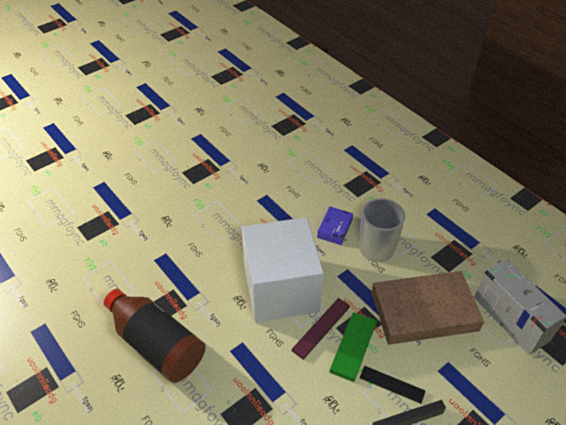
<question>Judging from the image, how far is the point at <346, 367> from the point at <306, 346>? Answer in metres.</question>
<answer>0.060</answer>
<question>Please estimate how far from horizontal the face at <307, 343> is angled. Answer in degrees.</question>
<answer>0</answer>
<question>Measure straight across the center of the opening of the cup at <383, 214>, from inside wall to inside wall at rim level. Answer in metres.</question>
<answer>0.055</answer>
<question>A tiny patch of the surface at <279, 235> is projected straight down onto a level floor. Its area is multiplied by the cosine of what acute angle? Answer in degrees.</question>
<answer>0</answer>
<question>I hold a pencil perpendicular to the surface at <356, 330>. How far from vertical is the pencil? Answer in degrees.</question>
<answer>0</answer>
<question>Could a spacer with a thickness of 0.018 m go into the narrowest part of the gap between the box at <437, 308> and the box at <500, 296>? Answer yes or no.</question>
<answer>No.</answer>
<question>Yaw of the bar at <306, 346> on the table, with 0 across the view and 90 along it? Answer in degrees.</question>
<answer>50</answer>
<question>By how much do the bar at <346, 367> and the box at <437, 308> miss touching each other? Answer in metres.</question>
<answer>0.007</answer>
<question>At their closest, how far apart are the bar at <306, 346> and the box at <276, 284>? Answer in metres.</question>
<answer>0.008</answer>
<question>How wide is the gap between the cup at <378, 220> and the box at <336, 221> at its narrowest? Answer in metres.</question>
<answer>0.023</answer>
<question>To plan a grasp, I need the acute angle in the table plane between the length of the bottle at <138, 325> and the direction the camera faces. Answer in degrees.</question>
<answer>50</answer>
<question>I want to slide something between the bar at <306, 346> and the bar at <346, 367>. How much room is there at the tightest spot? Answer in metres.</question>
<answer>0.011</answer>
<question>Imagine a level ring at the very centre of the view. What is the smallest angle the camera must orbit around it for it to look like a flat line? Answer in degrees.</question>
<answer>48</answer>
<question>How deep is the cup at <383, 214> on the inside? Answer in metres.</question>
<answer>0.075</answer>
